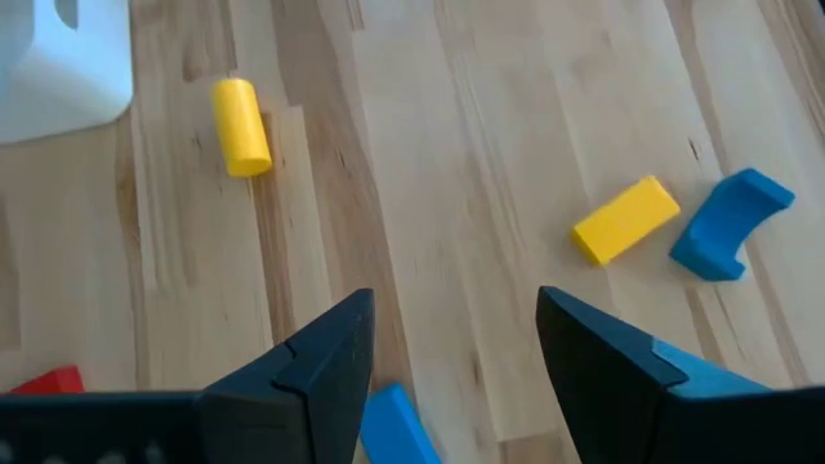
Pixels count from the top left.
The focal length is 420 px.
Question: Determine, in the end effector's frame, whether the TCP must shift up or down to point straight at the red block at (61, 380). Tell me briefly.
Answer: The gripper should go down.

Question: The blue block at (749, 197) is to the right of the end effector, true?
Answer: yes

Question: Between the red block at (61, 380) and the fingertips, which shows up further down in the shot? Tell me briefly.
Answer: The red block at (61, 380) is further down in the shot.

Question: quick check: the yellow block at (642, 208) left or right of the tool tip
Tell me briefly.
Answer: Right, judging by the image.

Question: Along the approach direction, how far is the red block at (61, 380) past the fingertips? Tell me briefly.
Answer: 127 mm.

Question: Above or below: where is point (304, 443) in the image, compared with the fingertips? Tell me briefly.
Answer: Point (304, 443) appears below the fingertips in the image.

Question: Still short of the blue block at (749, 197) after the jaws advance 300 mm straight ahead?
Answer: no

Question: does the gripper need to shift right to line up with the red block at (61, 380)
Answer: no

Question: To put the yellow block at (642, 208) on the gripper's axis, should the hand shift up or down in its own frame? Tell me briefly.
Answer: Move down.

